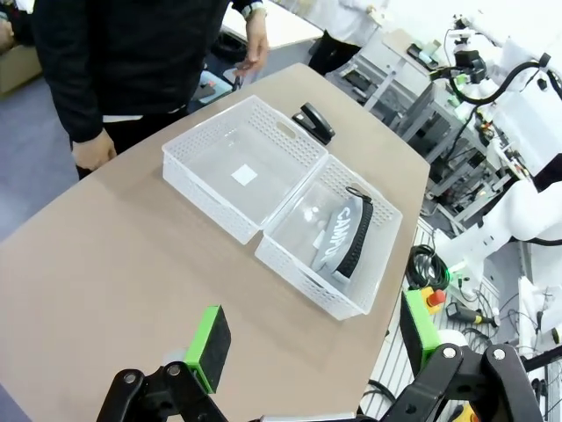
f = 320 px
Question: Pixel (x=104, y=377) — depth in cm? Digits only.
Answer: 33.0

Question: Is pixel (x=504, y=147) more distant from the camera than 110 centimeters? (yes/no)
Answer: Yes

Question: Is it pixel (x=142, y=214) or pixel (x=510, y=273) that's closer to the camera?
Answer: pixel (x=142, y=214)

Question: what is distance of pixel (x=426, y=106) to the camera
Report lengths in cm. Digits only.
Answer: 218.6

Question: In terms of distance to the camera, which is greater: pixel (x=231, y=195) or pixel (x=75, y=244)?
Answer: pixel (x=231, y=195)

